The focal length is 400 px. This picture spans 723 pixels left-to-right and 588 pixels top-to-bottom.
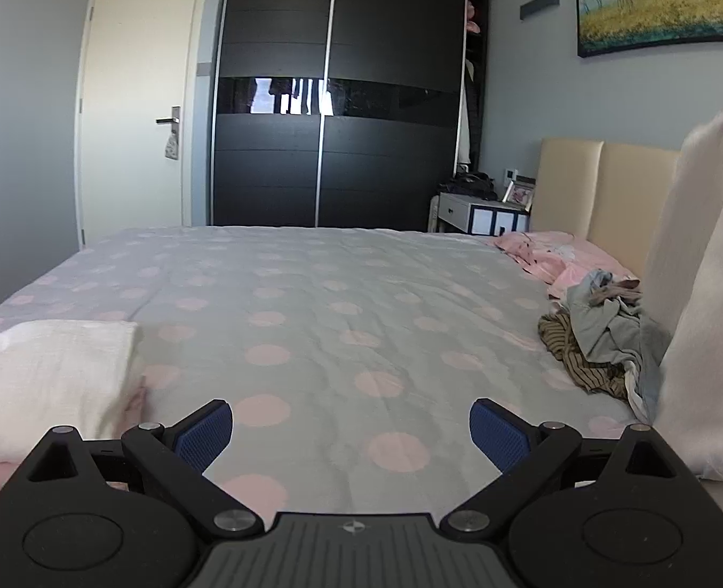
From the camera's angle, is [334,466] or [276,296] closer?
[334,466]

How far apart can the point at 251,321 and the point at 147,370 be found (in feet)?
0.79

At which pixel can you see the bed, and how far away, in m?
(351, 295), 0.904 m

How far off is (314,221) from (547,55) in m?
1.75

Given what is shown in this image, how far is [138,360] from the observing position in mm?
406

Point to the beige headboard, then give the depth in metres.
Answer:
(612, 198), 1.260 metres

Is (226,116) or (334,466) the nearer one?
(334,466)

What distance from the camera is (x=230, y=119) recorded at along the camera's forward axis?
7.315ft

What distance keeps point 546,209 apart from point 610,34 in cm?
90.3

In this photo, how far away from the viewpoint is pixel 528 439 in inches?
3.86

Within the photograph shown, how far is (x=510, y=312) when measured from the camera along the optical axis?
886 mm

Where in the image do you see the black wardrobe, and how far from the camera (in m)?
(340, 92), 2.269 m

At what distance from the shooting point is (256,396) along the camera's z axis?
0.50m

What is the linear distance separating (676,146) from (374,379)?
4.297 ft

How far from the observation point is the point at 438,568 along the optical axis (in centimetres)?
4.8

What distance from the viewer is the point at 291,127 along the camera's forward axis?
2304 millimetres

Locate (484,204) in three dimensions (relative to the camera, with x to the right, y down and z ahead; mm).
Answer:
(614, -448, 1890)

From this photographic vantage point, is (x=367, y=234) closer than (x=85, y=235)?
Yes

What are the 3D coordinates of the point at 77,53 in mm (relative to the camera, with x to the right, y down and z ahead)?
(-1832, -1600, 1725)

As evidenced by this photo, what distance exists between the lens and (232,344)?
627 millimetres
